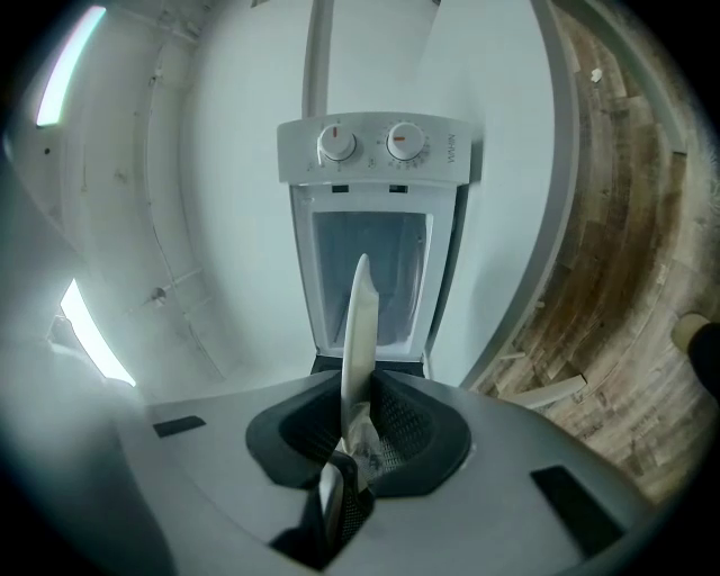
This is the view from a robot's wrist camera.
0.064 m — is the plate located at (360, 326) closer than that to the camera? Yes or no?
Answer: No.
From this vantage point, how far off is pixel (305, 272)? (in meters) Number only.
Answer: 0.281
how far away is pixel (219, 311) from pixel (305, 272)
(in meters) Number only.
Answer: 2.495
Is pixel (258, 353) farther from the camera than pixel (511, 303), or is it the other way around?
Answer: pixel (258, 353)
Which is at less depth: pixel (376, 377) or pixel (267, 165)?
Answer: pixel (376, 377)
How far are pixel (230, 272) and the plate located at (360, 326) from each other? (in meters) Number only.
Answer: 2.125
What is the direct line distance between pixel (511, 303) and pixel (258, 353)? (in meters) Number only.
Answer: 2.851
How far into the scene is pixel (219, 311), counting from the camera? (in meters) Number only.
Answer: 1.928
